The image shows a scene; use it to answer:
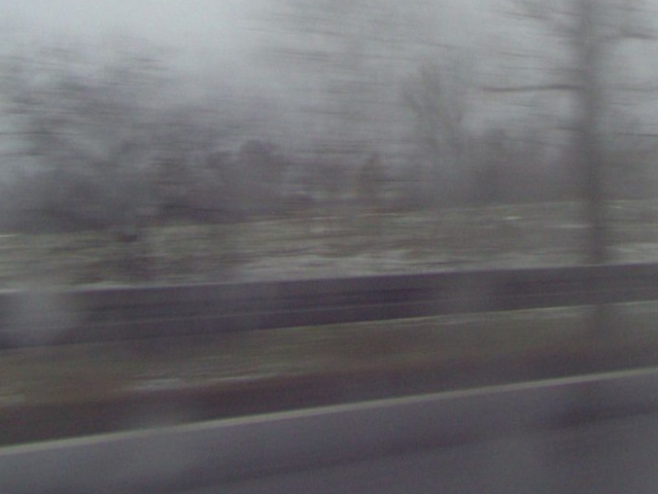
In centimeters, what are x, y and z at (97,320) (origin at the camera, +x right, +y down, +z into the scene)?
(-137, 41, 568)

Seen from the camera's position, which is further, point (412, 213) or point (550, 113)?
point (550, 113)

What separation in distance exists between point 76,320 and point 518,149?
27.8ft

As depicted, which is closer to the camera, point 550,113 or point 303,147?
point 303,147

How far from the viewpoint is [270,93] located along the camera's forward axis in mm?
13074

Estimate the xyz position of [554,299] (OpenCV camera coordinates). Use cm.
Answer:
(174, 39, 753)

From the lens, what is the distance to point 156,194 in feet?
115

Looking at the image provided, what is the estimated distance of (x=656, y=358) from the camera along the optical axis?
745cm

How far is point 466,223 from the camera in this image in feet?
45.1

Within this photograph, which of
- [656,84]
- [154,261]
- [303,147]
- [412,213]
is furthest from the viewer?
[154,261]

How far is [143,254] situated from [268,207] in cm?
1949

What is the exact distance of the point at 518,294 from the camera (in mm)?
7345

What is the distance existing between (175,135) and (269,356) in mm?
8251

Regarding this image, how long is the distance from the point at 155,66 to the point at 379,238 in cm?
2335

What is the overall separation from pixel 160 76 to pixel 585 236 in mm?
15626

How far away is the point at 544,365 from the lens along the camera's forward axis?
7.43 meters

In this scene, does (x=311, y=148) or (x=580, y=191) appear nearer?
(x=311, y=148)

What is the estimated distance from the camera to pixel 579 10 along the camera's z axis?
1158 inches

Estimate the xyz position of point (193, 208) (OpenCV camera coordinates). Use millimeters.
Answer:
(-5022, -1366, 35240)

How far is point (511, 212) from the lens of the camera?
1356 centimetres

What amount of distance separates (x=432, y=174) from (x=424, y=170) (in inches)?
12.9

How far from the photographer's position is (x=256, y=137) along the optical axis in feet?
42.8

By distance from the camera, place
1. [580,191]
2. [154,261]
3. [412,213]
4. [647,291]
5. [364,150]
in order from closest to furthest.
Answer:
[647,291]
[412,213]
[364,150]
[580,191]
[154,261]
